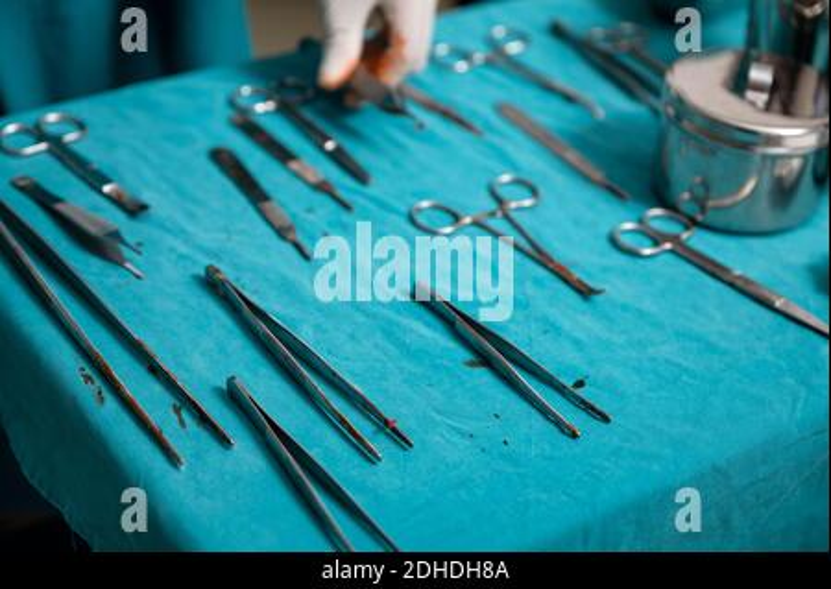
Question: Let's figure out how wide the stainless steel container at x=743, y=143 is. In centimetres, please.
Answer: Probably around 11.9 centimetres.

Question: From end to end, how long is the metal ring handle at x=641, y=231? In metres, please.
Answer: 0.037 metres, roughly.

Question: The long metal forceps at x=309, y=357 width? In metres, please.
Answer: Roughly 0.019 metres.

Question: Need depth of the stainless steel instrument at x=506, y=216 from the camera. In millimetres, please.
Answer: About 991 millimetres from the camera.

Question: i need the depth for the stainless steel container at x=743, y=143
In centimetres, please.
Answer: The stainless steel container at x=743, y=143 sits about 95.4 centimetres away.

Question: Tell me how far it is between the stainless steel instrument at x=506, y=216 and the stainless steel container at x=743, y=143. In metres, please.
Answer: The distance is about 0.148 metres.

